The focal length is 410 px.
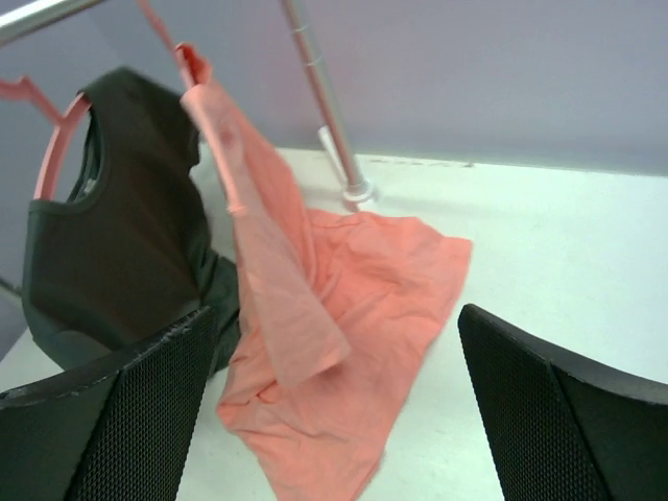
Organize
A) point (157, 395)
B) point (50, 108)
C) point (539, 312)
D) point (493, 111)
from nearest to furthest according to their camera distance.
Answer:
point (157, 395) < point (50, 108) < point (539, 312) < point (493, 111)

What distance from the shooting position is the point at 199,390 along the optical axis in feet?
0.44

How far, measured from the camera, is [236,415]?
0.50 m

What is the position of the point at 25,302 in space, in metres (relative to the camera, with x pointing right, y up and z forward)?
(-0.270, -0.038, 0.345)

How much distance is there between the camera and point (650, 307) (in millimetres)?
479

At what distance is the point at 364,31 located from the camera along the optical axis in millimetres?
598

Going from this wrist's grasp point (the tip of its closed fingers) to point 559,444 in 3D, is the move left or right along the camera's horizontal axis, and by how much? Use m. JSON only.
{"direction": "right", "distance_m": 0.046}

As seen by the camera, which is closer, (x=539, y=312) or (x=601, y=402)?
(x=601, y=402)

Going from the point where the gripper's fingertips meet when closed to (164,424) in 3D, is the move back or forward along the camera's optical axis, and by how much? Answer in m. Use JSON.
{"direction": "back", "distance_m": 0.043}

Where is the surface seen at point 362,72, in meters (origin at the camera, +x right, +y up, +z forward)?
(0.033, 0.296, 0.656)

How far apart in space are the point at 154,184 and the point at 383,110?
0.39m

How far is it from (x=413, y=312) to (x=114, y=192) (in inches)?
15.47

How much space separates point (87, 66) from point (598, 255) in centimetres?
92.4

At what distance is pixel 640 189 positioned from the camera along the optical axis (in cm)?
57.2

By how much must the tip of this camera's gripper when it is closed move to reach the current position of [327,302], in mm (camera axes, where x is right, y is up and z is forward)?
(-20, -45, 420)

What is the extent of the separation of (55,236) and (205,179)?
463mm

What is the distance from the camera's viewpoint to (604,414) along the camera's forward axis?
0.228ft

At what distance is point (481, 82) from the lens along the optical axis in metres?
0.60

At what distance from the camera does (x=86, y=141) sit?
0.48m

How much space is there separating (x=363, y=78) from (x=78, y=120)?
16.31 inches

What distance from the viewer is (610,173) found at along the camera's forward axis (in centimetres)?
60.0

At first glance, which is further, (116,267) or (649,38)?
(649,38)

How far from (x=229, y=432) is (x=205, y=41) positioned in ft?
2.10

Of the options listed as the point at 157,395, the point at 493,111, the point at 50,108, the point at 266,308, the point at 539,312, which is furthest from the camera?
the point at 493,111

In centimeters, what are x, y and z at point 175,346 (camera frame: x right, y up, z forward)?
(-4.7, -2.5, 11.4)

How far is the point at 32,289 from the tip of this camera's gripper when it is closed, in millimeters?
332
